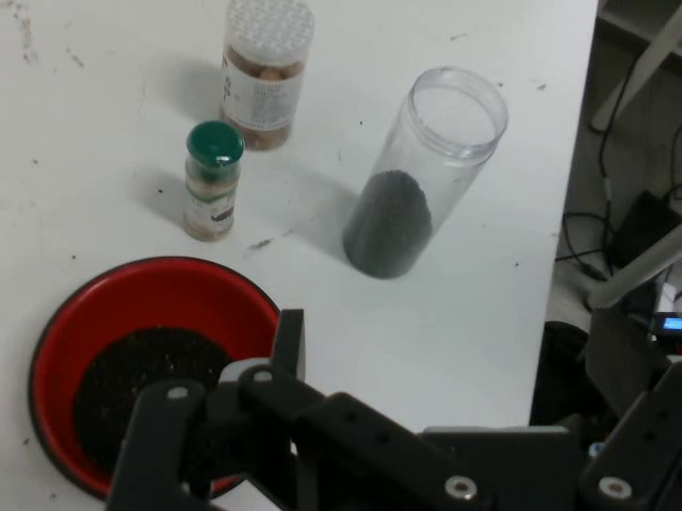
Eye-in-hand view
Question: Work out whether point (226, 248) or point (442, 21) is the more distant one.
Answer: point (442, 21)

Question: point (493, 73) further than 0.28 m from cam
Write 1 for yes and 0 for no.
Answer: 1

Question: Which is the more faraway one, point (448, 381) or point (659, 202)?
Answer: point (659, 202)

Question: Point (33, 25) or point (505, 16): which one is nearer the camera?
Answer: point (33, 25)

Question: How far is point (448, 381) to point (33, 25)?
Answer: 0.462 m

